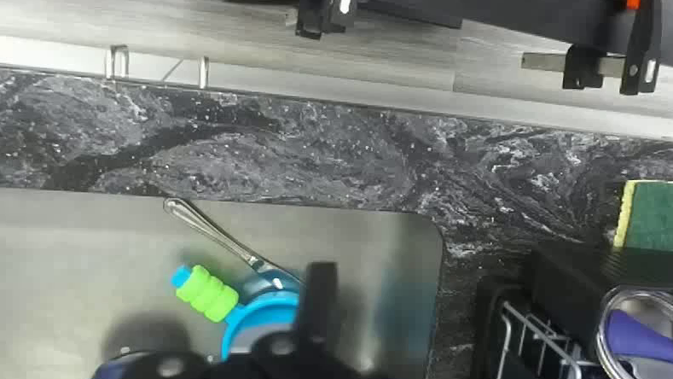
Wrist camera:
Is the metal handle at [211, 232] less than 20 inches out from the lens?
Nope
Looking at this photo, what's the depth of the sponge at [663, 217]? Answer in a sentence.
In this image, the depth of the sponge at [663, 217] is roughly 584 millimetres.
